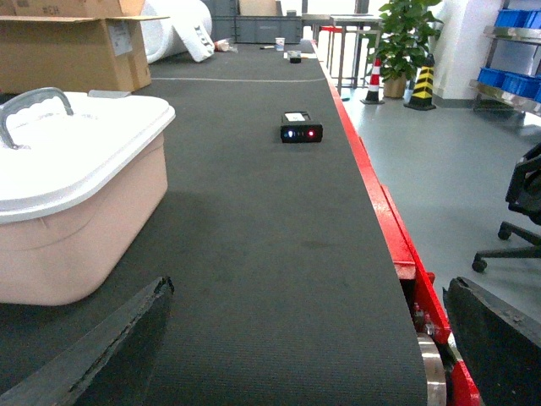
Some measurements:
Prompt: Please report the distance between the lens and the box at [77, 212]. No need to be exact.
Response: It's about 13 inches away.

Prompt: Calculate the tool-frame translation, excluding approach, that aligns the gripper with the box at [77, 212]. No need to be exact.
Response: Move 8 inches left and 4 inches down.

